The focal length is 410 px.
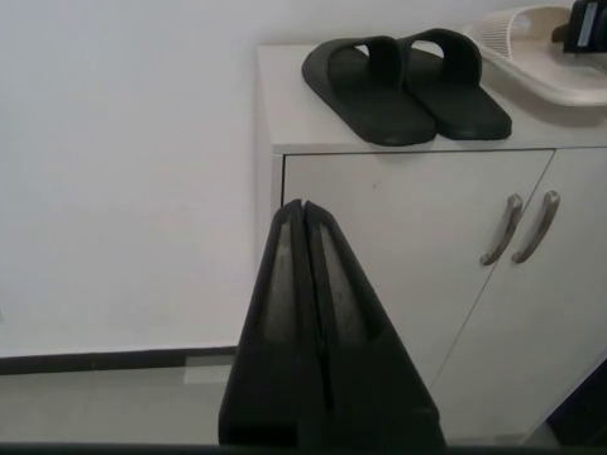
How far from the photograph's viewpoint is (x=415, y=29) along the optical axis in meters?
0.58

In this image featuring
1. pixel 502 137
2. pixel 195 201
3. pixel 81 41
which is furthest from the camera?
pixel 195 201

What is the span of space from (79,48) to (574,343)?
2.559 feet

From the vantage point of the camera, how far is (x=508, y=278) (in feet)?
1.62

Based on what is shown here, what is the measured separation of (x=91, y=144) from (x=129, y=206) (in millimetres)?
119

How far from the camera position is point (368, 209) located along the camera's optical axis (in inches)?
15.20

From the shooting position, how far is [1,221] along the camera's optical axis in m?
0.65

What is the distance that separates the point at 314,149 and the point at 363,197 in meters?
0.07

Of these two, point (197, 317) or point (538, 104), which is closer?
point (538, 104)

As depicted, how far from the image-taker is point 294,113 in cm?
37.0

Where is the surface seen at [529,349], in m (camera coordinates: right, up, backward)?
(0.312, -0.170, -0.599)

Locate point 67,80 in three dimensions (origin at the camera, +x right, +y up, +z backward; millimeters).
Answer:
(-321, 201, -537)

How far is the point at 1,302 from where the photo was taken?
2.503ft

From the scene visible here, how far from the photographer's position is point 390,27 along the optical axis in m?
0.58

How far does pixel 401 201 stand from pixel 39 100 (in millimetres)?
506

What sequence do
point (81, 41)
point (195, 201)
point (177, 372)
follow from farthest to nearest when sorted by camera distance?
1. point (177, 372)
2. point (195, 201)
3. point (81, 41)

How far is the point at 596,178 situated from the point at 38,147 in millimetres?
697

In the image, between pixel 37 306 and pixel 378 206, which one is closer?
pixel 378 206

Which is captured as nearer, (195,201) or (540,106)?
(540,106)

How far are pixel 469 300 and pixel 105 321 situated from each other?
708 millimetres

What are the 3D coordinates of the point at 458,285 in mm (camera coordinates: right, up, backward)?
(175, -66, -488)

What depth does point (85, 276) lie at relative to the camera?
752mm

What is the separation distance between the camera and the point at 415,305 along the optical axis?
0.50 m
